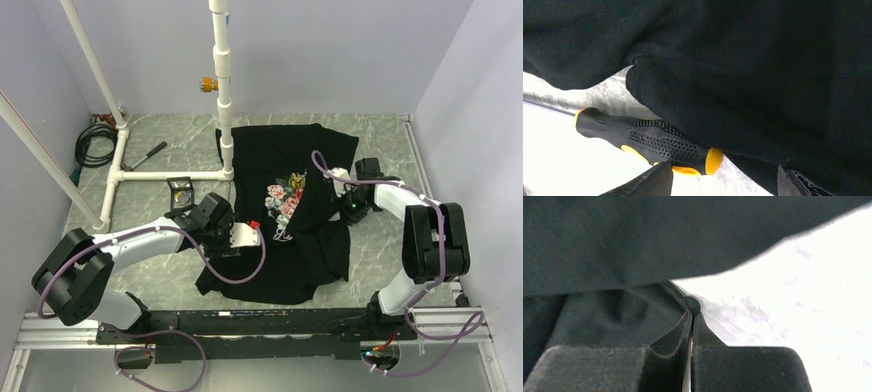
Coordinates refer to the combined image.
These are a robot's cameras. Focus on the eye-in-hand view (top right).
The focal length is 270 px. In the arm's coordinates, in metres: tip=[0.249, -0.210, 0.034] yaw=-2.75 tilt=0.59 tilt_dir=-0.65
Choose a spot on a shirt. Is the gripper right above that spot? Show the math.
Shirt: pixel (848, 77)
Where the gripper would land: (729, 162)
Gap right in the picture ≈ 0.056 m
Gap up in the picture ≈ 0.051 m
Picture right, in the arm's axes = (cos(yaw), sin(yaw)) = (cos(-2.75), sin(-2.75)) = (-0.924, -0.382)
Picture up, in the arm's axes = (-sin(yaw), cos(yaw)) = (0.382, -0.924)
Move = gap right · picture right + gap up · picture up = 0.056 · (-0.924, -0.382) + 0.051 · (0.382, -0.924) = (-0.032, -0.069) m
Goal = tip + move = (0.249, -0.210) + (-0.032, -0.069) = (0.217, -0.279) m
Distance to move = √((-0.032)² + (-0.069)²) = 0.076 m
Lined up (within 0.02 m)? 0.076 ≥ 0.02, so no
